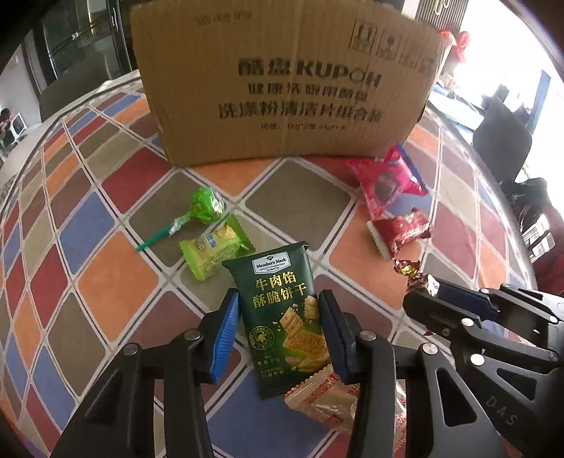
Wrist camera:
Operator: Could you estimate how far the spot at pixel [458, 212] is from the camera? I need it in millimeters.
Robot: Its depth is about 179 mm.
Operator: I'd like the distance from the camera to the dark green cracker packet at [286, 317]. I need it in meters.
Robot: I'd estimate 0.108 m.
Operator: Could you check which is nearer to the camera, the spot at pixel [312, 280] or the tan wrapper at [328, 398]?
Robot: That would be the tan wrapper at [328, 398].
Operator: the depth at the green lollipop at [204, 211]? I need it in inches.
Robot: 5.3 in, roughly.
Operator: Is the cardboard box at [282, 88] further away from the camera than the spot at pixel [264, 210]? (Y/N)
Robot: N.
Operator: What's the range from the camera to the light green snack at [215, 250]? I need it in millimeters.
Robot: Around 130 mm.
